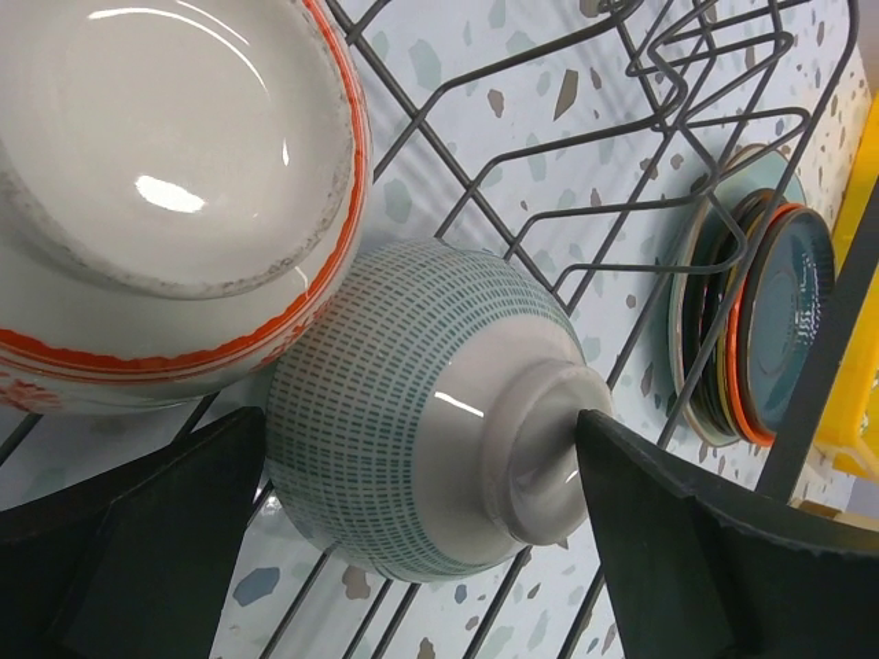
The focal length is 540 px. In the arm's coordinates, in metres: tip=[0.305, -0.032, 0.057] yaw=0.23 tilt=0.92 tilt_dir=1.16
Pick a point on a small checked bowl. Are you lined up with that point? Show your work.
Small checked bowl: pixel (392, 411)
Going straight down, the gripper lands at: (418, 422)
Error right in the picture ≈ -0.019 m
Error up in the picture ≈ 0.011 m
Picture right, in the arm's axes = (cos(yaw), sin(yaw)) = (cos(0.23), sin(0.23)) = (0.974, 0.228)
Picture up, in the arm's axes = (-sin(yaw), cos(yaw)) = (-0.228, 0.974)
Move = error right · picture right + error up · picture up = -0.019 · (0.974, 0.228) + 0.011 · (-0.228, 0.974) = (-0.021, 0.006) m
Goal = tip + move = (0.305, -0.032) + (-0.021, 0.006) = (0.284, -0.026) m
Distance to move = √((-0.021)² + 0.006²) = 0.022 m
Lined up (within 0.02 m)? 0.022 ≥ 0.02, so no
